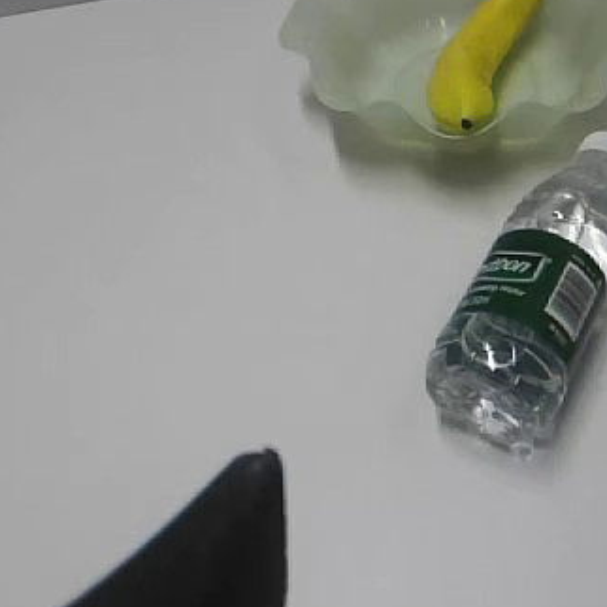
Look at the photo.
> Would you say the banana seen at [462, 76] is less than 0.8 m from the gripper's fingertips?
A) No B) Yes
B) Yes
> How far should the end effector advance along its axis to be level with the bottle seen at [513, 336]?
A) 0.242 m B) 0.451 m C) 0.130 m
A) 0.242 m
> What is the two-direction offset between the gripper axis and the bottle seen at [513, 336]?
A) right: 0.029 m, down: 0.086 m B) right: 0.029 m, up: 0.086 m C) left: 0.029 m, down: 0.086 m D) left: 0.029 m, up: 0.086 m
A) right: 0.029 m, down: 0.086 m
